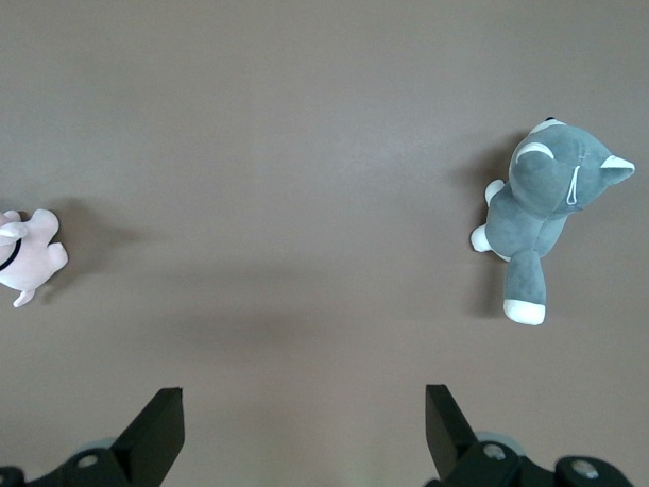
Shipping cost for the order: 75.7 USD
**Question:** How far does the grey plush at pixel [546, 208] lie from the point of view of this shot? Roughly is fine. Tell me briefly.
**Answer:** 0.51 m or so.

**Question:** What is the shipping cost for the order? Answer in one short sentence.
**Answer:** The shipping cost is 75.7 USD.

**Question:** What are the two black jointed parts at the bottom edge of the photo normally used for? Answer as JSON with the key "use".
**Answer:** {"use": "gripping objects"}

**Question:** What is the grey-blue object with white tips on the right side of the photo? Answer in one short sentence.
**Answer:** It is a soft toy animal.

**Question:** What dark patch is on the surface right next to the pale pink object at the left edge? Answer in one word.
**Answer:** Shadow

